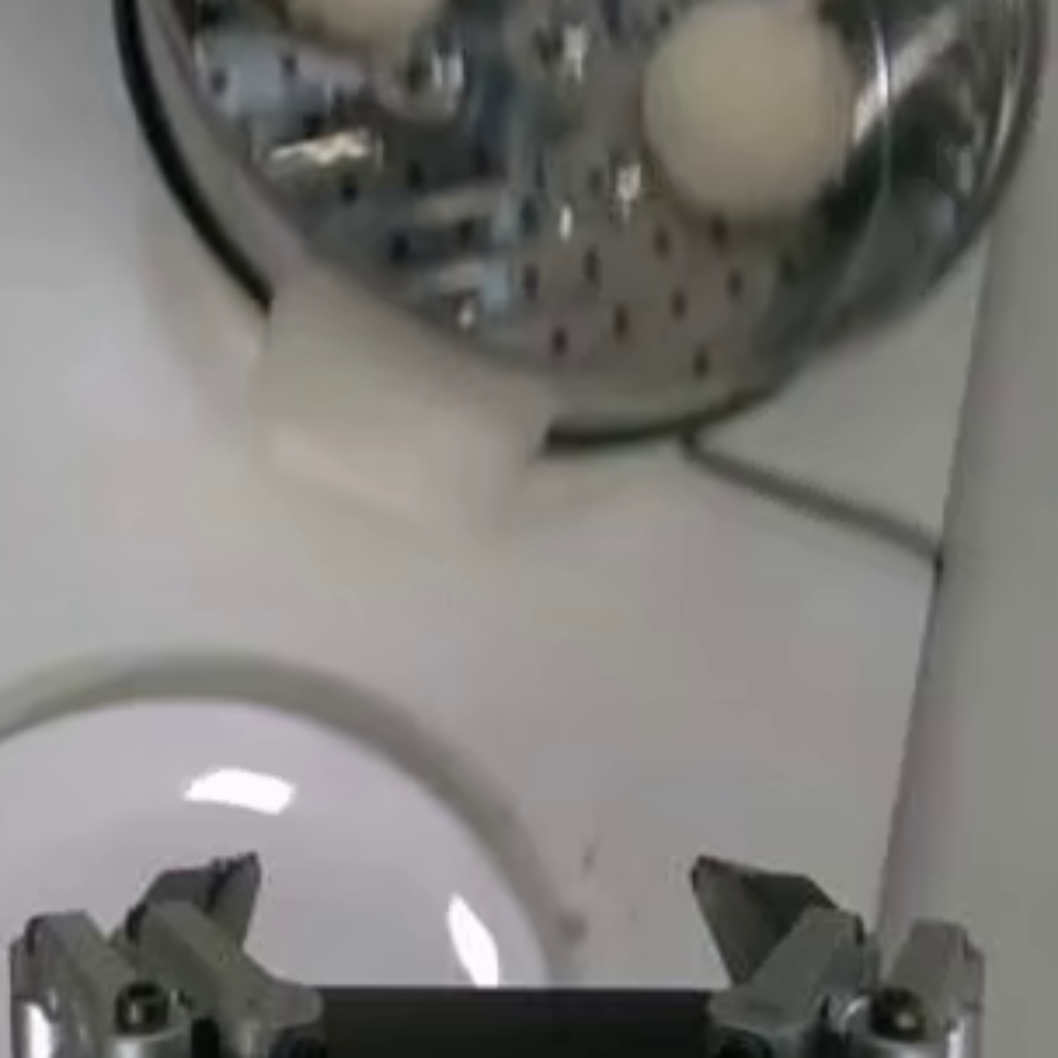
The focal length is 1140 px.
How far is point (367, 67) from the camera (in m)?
0.39
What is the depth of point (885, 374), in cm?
59.4
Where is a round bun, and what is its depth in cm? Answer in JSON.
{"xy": [749, 74], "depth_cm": 37.3}
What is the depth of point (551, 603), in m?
0.53
